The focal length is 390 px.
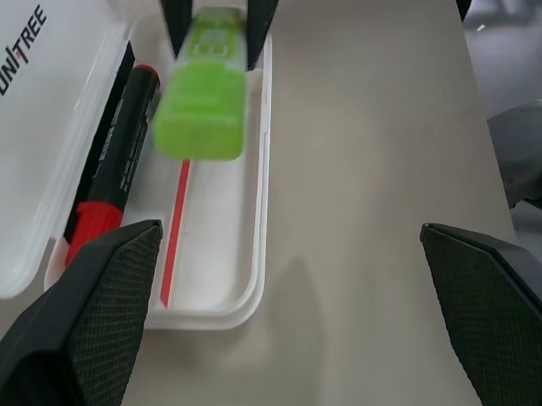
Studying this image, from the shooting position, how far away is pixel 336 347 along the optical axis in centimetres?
13.0

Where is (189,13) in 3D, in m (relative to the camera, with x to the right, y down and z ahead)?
(-0.032, -0.074, 0.152)

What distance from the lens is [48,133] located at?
6.06 inches

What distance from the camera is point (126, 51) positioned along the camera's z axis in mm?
198

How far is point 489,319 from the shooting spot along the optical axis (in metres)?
0.072

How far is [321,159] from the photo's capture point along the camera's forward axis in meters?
0.174

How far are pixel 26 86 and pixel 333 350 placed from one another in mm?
146

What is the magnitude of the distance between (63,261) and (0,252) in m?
0.021

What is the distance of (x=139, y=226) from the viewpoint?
0.092 m

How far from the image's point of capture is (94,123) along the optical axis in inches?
6.87

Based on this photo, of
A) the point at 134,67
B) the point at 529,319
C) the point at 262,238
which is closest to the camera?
the point at 529,319

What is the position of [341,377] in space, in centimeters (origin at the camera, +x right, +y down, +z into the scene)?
(2.3, 5.7, 12.5)

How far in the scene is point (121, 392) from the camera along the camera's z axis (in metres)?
0.074

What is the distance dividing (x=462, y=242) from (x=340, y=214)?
78mm

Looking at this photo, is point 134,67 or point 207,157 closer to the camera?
point 207,157

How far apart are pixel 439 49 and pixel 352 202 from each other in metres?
0.112

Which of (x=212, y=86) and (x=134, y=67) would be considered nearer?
(x=212, y=86)

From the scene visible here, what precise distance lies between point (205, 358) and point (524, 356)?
0.096 meters

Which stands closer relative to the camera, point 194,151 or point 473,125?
point 194,151

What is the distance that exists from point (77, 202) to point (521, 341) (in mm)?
153

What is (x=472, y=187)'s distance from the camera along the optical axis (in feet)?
0.530

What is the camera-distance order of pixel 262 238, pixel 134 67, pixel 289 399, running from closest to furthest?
pixel 289 399 → pixel 262 238 → pixel 134 67

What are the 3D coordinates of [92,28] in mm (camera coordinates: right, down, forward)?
(-86, -84, 185)
